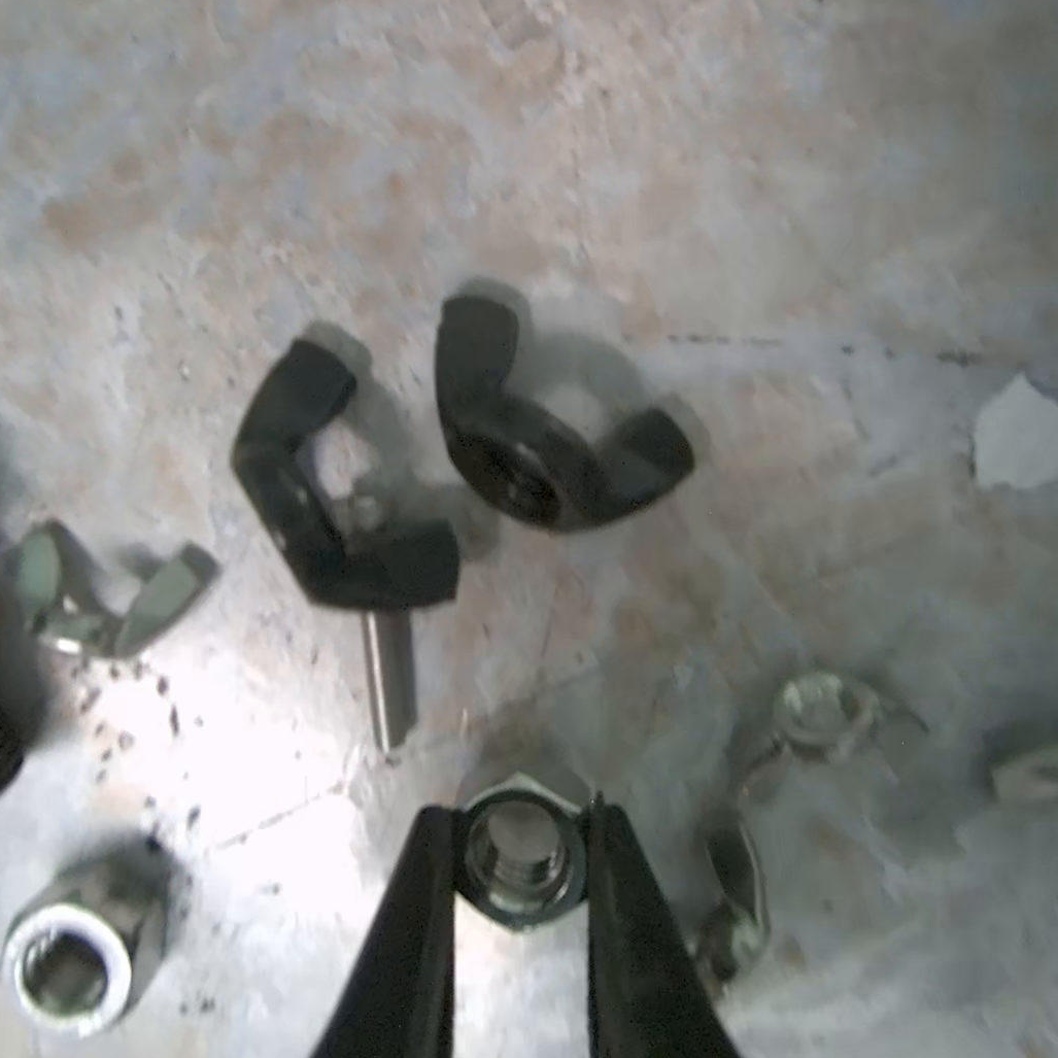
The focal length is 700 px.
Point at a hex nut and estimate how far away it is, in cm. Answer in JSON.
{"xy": [88, 936], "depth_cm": 9.9}
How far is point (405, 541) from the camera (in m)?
0.096
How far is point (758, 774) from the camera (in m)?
0.104
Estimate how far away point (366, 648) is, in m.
0.101
